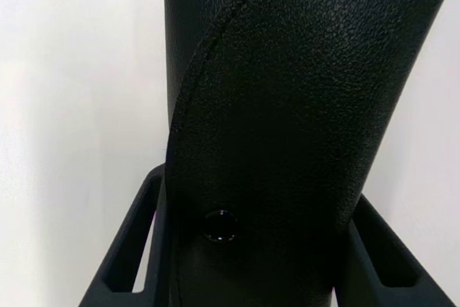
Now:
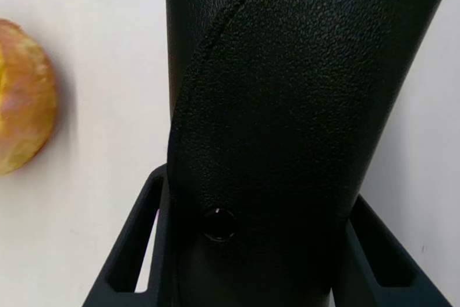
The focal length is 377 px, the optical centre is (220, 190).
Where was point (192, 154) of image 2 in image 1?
on the gripper
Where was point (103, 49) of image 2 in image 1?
out of view
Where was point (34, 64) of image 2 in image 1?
out of view
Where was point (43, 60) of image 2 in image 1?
out of view
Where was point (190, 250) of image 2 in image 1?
on the gripper
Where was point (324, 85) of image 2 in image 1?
on the gripper
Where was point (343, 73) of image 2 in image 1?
on the gripper
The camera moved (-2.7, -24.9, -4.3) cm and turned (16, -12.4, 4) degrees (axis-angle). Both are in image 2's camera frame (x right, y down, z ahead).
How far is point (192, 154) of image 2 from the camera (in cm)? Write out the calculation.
Match in image 1: it moves with the camera, so can't triangulate
Estimated depth ≈ 9.4 cm
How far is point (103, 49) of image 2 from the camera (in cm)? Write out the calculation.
Match in image 1: out of view, so can't triangulate
Estimated depth ≈ 18.9 cm
